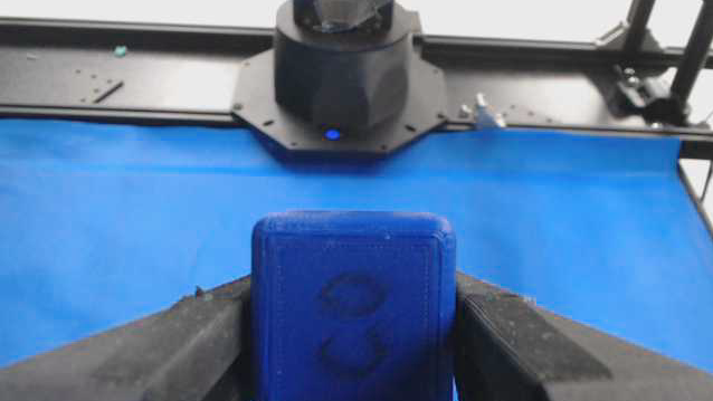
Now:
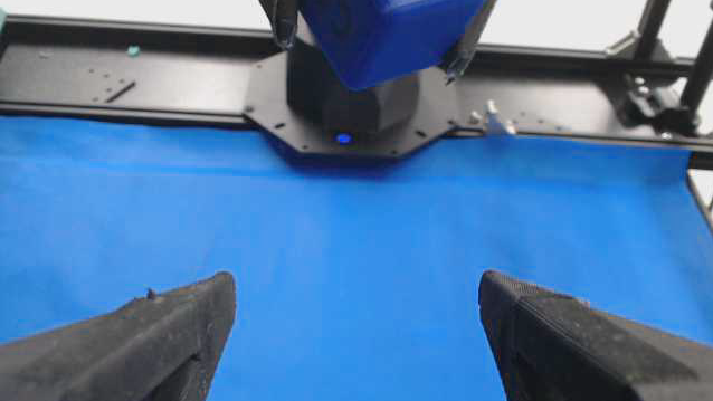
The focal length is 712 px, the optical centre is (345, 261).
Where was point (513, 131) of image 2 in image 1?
[503, 124]
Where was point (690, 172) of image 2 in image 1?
[681, 162]
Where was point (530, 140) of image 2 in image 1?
[520, 132]
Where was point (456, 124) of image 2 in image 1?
[446, 118]
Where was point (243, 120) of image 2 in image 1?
[231, 118]
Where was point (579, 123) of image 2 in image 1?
[570, 114]
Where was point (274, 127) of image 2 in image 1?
[263, 125]
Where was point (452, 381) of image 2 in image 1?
hidden
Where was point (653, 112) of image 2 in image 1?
[643, 102]
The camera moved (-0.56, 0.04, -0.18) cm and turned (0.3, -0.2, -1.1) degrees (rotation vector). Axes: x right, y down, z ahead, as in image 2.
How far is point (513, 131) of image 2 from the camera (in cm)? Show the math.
Same point in image 1: (503, 124)
Lens distortion: small
Corrected for the turn = (503, 124) rotated by (-0.3, 0.2, 1.1) degrees = (508, 131)
Disparity in x = 508 - 513 = -5 px, too small to triangulate
Depth by eye ~ 65.4 cm
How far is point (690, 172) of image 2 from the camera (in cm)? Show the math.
Same point in image 1: (681, 162)
Lens distortion: small
Corrected for the turn = (681, 162) rotated by (-0.3, 0.2, 1.1) degrees = (686, 172)
Disparity in x = 686 - 690 = -4 px, too small to triangulate
Depth by eye ~ 66.7 cm
